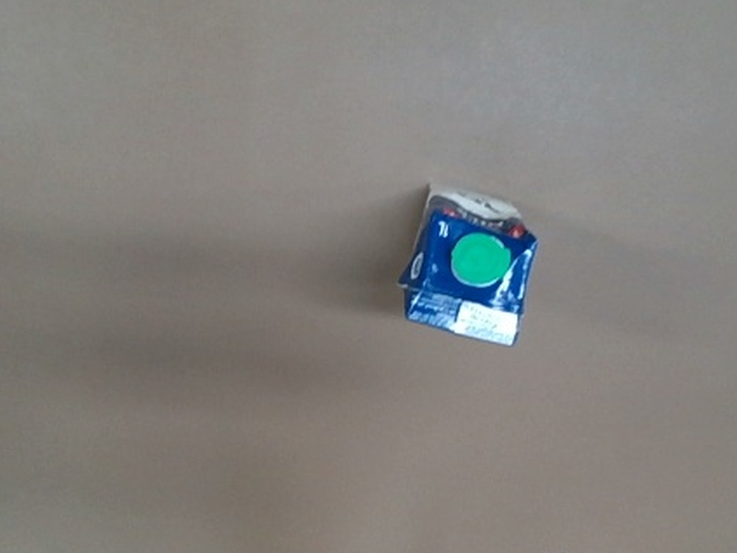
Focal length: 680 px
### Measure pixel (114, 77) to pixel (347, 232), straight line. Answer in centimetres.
Around 24.4 cm.

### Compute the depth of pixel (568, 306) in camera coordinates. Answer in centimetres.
62.3 cm or so.

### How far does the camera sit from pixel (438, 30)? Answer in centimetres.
Close to 58.5 cm.

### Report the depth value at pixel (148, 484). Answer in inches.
Estimated at 26.6 in.

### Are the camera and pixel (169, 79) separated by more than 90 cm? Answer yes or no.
no

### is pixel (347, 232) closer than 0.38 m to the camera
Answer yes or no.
no

